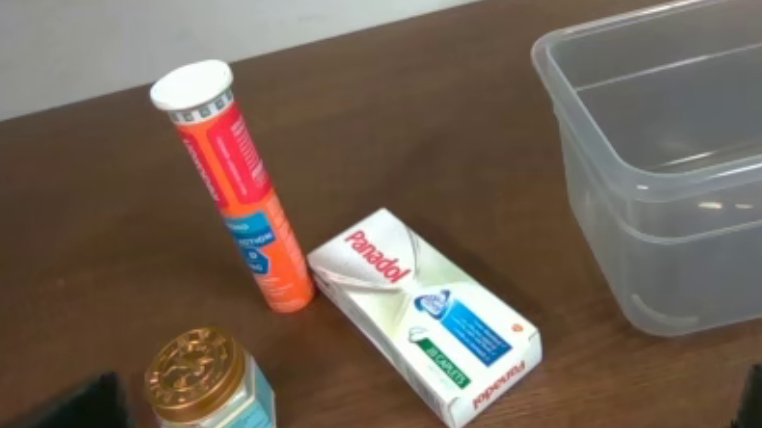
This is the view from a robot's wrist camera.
direction to move the little gold-lidded jar to reach the small white box at (458, 342), left or right: right
To reach the slim orange tube, the small white box at (458, 342) would have to move horizontally in the image, toward the left.
Toward the little gold-lidded jar, the slim orange tube must move in the image in this vertical direction: down.
Toward the small white box at (458, 342), the slim orange tube must move in the image in this vertical direction: down.
